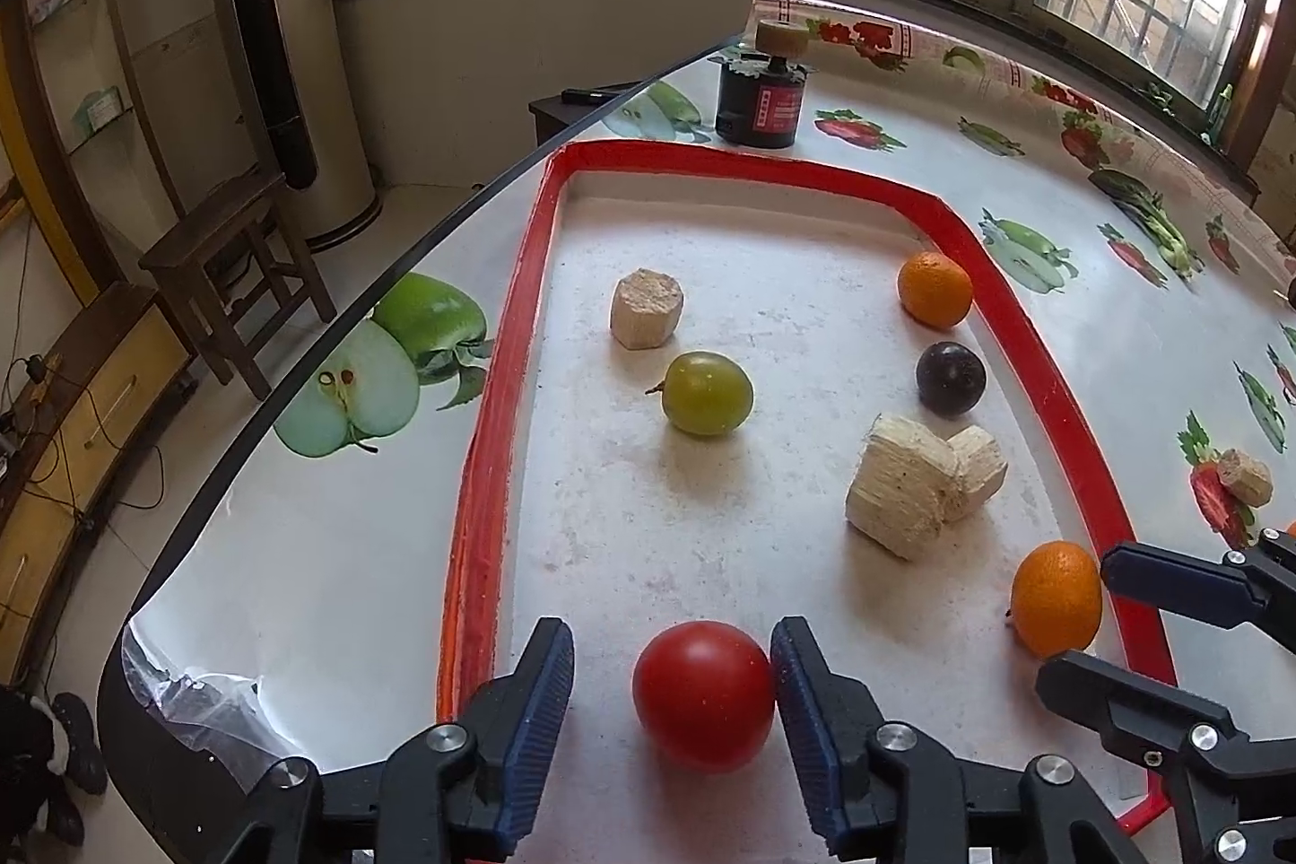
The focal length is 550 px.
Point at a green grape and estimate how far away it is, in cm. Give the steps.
Pixel: (705, 388)
Endpoints: (672, 361), (737, 426)
Size in the image = sqrt((737 - 672)**2 + (426 - 361)**2) = 92 px
Physical size ~ 2.8 cm
Depth = focal length * physical size / size in the image = 550 * 2.8 / 92 = 16.7 cm
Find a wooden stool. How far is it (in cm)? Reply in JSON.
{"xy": [237, 205], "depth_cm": 86.9}
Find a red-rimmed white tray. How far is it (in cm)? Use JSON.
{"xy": [620, 526], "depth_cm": 15.5}
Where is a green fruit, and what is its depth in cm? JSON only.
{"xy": [361, 392], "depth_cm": 17.3}
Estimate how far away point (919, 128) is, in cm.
38.7
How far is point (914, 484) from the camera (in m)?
0.136
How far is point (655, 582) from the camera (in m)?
0.147
